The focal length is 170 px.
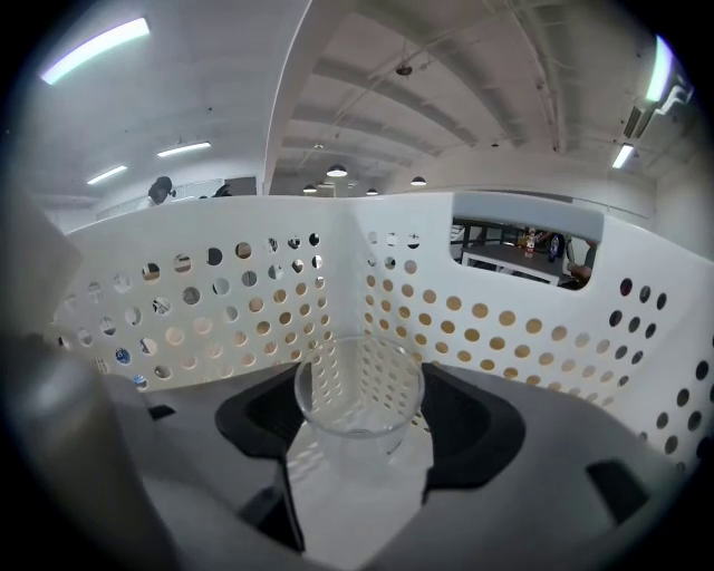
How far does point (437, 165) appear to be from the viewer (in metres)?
5.206

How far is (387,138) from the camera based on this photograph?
430.2cm

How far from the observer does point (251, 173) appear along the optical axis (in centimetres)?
368.6

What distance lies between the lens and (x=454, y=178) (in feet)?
16.238

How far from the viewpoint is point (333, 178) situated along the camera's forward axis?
652.8 centimetres

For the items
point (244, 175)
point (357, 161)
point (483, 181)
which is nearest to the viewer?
point (244, 175)

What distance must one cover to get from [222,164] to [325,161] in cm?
361.7

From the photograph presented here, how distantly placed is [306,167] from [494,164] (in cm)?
680.8

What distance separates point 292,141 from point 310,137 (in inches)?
22.31

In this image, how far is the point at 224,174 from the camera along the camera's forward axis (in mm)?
3353

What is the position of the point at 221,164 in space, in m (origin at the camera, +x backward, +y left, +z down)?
(-3.188, 3.730, -3.188)

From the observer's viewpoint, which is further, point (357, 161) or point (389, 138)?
point (357, 161)

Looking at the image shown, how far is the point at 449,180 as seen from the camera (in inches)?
200.86

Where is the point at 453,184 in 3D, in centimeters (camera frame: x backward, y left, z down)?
(-504.5, -327.5, -349.9)

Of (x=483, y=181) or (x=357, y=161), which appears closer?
(x=483, y=181)

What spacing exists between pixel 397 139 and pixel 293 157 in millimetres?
3577

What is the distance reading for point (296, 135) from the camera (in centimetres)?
372.8
